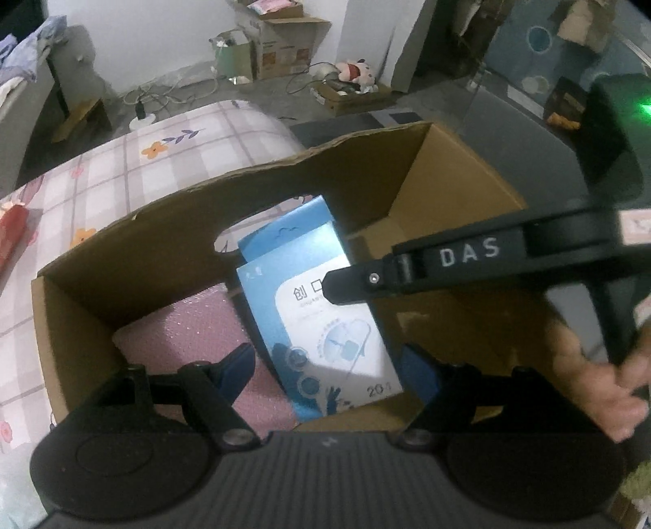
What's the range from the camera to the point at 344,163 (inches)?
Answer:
7.4in
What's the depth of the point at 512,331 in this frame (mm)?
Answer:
207mm
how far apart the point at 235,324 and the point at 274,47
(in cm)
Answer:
144.3cm
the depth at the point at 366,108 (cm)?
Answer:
122.6cm
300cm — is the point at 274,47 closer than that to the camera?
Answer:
yes
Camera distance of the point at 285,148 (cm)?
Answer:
33.5cm
